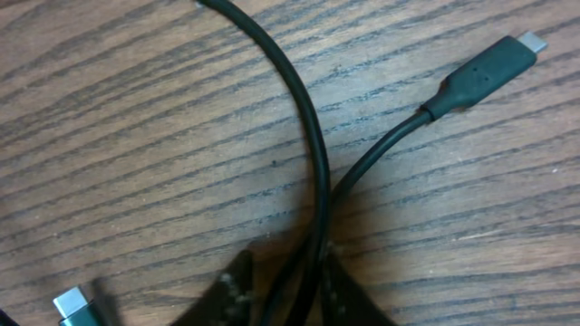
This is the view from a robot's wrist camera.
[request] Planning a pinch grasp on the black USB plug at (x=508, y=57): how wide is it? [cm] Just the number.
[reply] 1.2
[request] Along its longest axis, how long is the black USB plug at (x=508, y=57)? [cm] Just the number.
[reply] 4.3
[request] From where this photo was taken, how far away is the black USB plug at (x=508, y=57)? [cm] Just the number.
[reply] 9.1
